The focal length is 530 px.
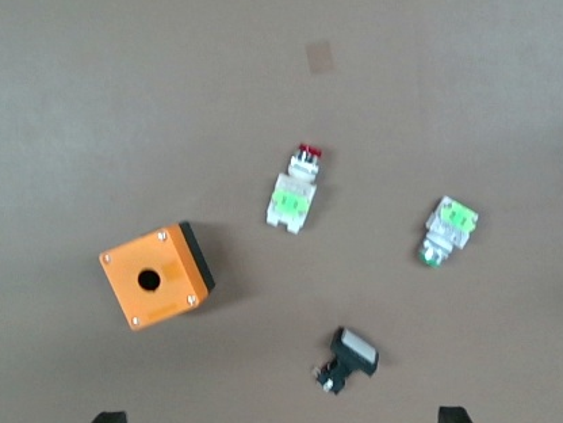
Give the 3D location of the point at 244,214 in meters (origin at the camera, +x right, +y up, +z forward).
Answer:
(-0.037, -0.004, 0.534)

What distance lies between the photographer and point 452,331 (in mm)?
523

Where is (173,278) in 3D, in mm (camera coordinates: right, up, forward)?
(-97, -61, 483)

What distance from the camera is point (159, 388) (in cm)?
56.8

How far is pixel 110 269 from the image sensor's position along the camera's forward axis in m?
0.489

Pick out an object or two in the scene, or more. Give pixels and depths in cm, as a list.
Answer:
- red button [295,194]: 49.7 cm
- orange box [156,278]: 49.7 cm

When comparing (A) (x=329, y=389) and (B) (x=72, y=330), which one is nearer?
(A) (x=329, y=389)

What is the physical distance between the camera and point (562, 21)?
1.559 feet

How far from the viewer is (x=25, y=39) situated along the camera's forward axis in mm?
539

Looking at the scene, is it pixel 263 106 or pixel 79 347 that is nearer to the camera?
pixel 263 106

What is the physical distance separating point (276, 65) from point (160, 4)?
4.99 inches

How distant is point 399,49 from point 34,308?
461 mm

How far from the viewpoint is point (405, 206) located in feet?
1.684

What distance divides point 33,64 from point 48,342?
0.288 metres

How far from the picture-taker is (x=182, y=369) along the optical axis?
0.562m

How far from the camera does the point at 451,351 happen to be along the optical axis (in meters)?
0.526

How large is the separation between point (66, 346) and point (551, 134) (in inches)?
21.36

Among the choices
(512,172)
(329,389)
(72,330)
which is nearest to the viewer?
(512,172)
